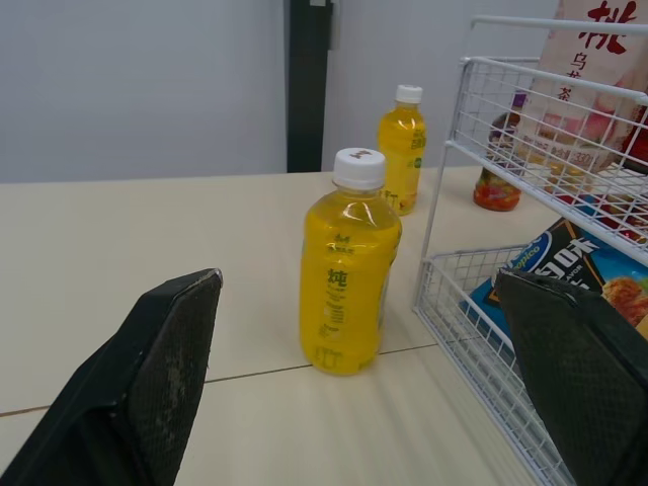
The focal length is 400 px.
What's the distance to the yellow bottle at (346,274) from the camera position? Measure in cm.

24.6

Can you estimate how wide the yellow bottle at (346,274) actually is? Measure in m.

0.057

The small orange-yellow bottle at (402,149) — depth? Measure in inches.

18.8

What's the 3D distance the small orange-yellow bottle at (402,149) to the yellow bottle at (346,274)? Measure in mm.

279

